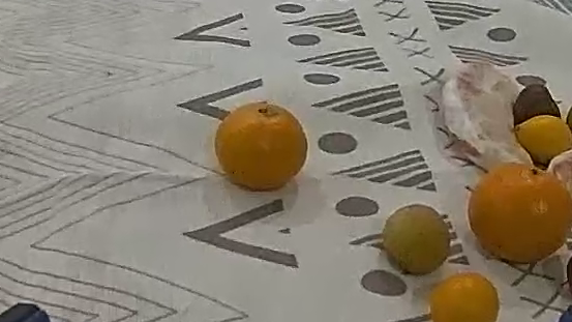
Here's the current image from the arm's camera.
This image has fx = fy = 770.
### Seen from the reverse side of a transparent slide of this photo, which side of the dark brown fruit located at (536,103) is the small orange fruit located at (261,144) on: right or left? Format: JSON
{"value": "right"}

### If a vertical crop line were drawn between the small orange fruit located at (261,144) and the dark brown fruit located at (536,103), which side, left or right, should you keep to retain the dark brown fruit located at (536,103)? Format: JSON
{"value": "right"}

